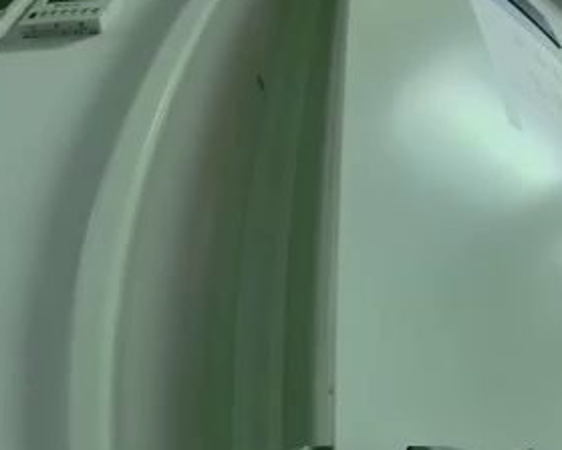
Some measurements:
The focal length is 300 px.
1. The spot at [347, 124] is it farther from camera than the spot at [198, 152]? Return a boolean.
False
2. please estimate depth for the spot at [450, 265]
4.8 inches.
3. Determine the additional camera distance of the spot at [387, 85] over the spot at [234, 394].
1.0 inches.
